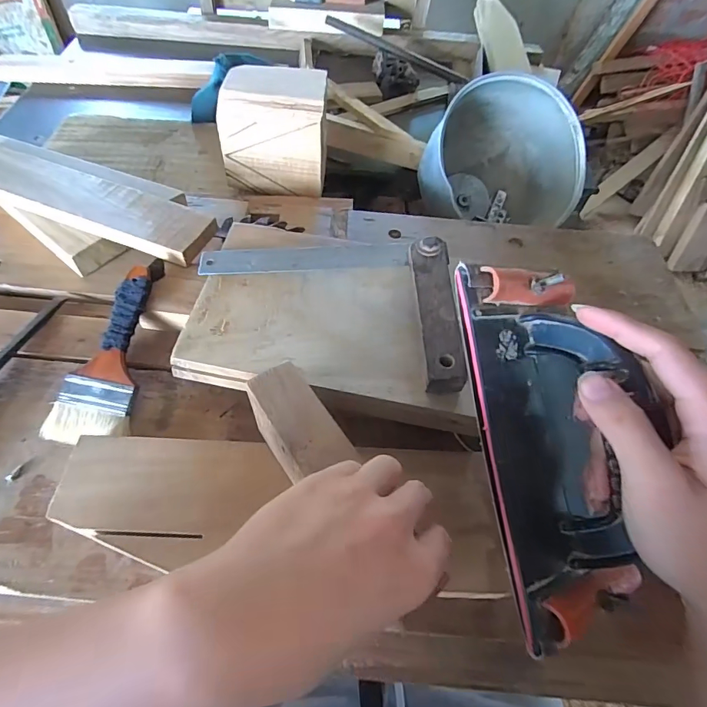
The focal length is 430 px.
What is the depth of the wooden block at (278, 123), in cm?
61.3
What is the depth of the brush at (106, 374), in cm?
42.5
